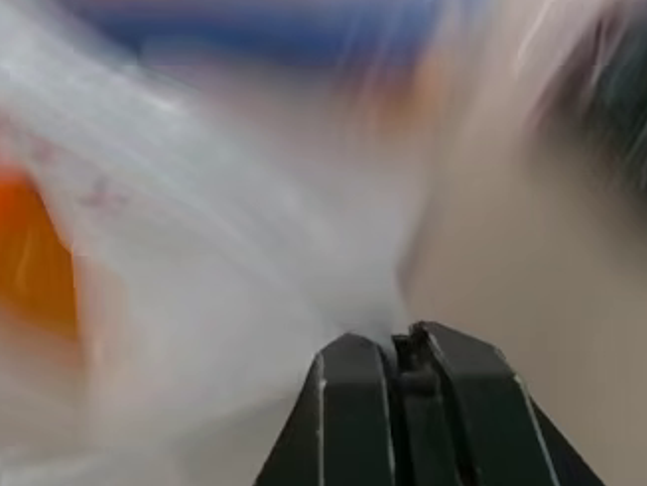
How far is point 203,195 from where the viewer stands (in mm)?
107

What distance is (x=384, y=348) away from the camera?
9.0cm

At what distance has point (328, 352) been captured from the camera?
83 mm

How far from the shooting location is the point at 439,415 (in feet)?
0.23

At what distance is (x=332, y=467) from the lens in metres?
0.06

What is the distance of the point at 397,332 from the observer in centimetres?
9.8

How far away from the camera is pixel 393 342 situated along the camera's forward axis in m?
0.09

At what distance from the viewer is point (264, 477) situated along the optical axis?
2.57 inches

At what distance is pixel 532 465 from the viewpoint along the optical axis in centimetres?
6.4
